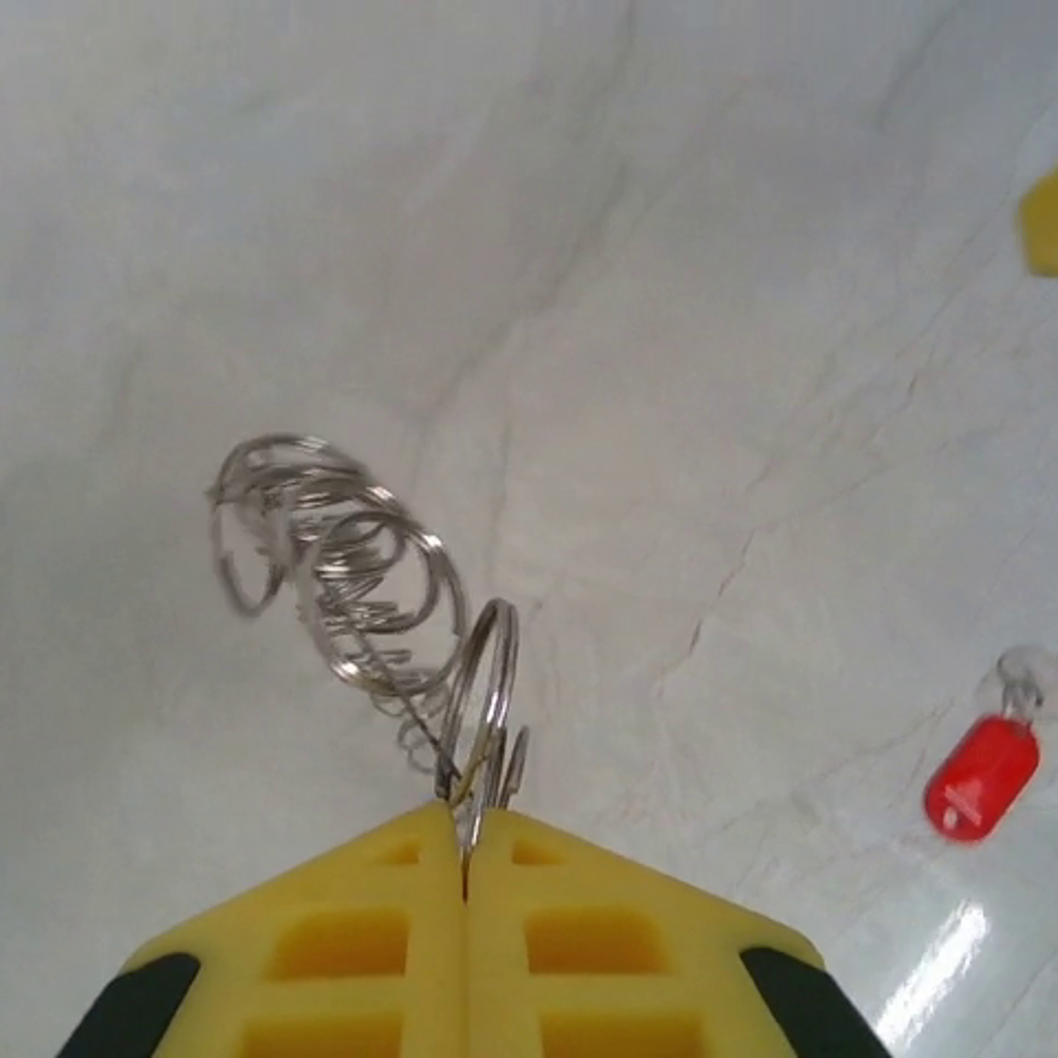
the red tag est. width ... 0.9 in
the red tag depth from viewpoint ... 11.1 in
